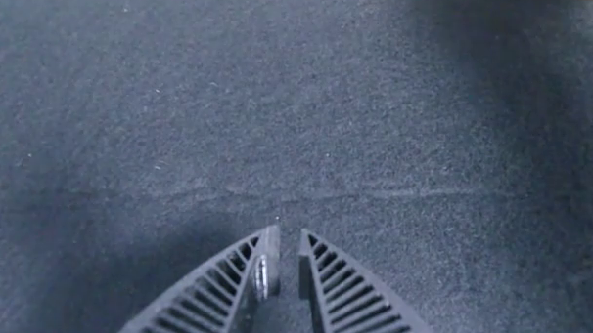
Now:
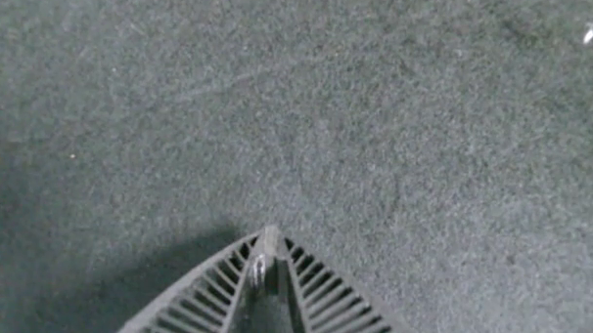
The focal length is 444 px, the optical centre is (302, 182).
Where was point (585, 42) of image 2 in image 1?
out of view
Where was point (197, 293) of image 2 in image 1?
on the gripper
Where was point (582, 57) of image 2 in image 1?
out of view
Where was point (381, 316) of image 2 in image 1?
on the gripper
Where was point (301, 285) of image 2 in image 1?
on the gripper
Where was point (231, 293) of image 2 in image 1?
on the gripper
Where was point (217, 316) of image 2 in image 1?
on the gripper
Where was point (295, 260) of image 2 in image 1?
on the gripper
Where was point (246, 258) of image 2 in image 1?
on the gripper
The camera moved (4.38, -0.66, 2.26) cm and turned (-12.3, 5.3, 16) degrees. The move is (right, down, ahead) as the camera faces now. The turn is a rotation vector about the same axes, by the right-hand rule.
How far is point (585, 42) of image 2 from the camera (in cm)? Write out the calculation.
Match in image 1: out of view, so can't triangulate
Estimated depth: about 16.0 cm
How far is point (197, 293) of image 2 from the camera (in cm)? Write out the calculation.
Match in image 1: it moves with the camera, so can't triangulate
Estimated depth: about 10.0 cm
